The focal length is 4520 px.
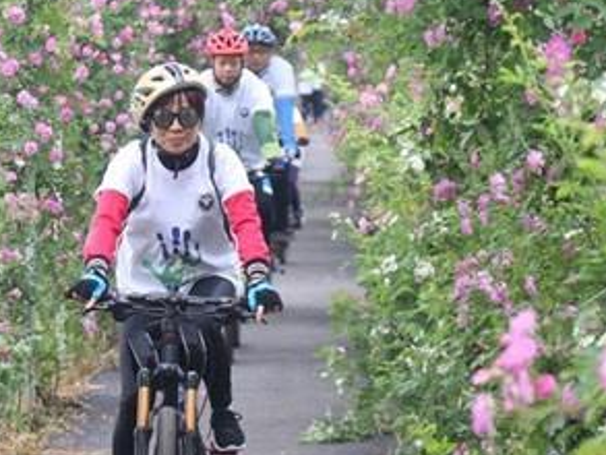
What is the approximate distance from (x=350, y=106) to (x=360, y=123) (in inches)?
67.6

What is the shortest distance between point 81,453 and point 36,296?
1.08 meters

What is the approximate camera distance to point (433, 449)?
12.7 m

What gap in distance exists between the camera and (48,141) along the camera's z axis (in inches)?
953

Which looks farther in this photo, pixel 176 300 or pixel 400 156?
pixel 400 156

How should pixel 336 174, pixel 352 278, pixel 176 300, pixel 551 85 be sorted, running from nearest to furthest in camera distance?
pixel 551 85
pixel 176 300
pixel 352 278
pixel 336 174

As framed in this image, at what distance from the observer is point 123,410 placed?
50.5ft

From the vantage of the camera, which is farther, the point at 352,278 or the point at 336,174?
the point at 336,174

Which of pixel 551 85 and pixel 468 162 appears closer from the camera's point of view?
pixel 551 85

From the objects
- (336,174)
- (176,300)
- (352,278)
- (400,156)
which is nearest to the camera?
(176,300)

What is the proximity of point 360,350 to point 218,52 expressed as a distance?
275 cm

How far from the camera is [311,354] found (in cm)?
3071

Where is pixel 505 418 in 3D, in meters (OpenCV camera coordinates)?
(0.56, 0.52, 12.39)

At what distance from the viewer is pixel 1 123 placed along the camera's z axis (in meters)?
20.8

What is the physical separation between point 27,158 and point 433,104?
8.34 metres

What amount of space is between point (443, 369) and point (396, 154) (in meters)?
5.64

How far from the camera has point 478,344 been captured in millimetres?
14538

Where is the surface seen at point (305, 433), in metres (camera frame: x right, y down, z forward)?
(0.01, 1.08, 23.76)

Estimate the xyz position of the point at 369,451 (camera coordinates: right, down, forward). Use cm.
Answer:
(33, 113, 2279)

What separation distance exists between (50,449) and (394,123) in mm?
2372

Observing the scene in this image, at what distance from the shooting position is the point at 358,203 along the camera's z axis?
5191 centimetres

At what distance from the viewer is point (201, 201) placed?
51.4 feet

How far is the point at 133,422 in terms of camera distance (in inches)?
608
